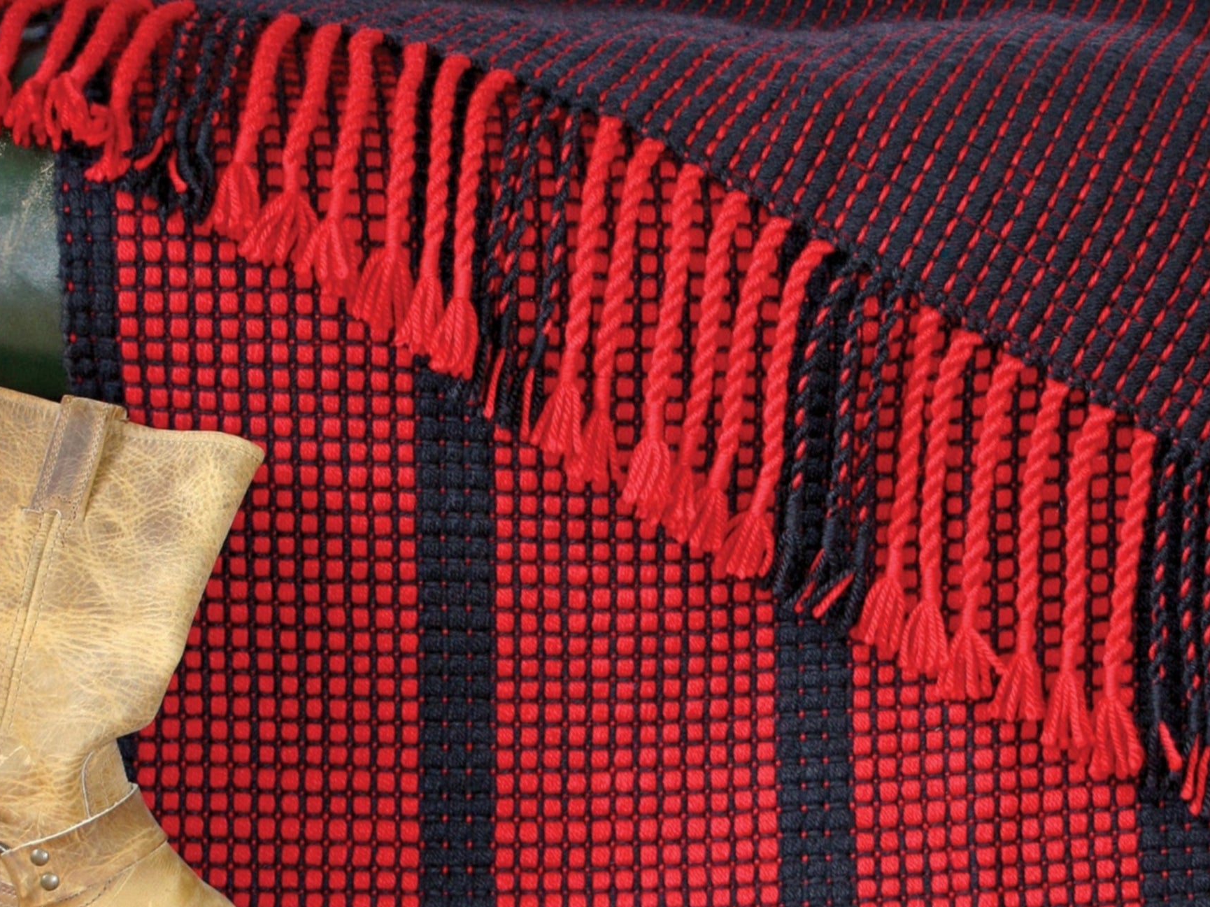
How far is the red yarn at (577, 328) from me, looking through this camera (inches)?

50.3 inches

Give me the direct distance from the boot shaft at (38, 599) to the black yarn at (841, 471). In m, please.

0.451 meters

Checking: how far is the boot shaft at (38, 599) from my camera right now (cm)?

119.5 centimeters

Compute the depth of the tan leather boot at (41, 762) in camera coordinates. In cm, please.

119.7 centimeters

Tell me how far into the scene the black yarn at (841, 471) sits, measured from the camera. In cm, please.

128.7 centimeters

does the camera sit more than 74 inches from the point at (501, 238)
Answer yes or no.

no

